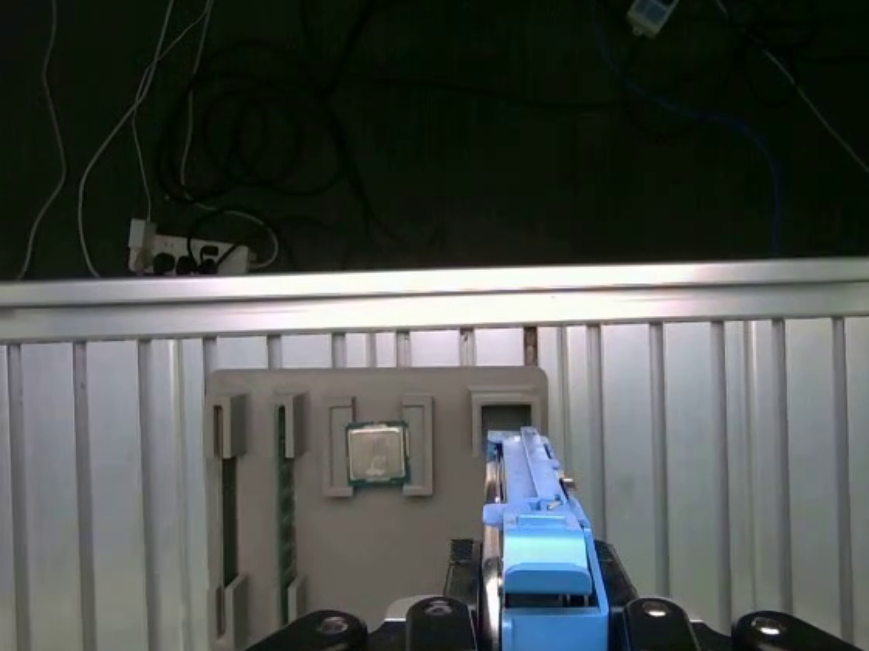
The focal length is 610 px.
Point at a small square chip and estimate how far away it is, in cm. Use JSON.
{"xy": [377, 456], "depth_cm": 35.9}
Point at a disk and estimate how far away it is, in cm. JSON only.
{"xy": [533, 552], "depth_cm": 12.5}
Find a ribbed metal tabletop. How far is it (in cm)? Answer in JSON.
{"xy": [807, 475], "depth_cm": 38.9}
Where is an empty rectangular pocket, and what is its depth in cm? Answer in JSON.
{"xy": [505, 414], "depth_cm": 37.1}
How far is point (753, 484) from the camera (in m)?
0.39
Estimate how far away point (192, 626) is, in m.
0.37
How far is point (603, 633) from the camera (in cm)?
11.7
